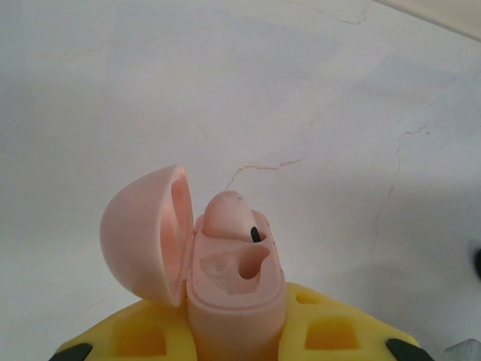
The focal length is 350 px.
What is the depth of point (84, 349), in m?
0.061
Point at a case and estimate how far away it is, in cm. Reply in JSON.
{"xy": [234, 304], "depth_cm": 6.3}
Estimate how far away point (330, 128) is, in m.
0.370
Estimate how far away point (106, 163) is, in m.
0.248
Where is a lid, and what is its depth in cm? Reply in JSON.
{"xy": [140, 233], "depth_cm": 6.4}
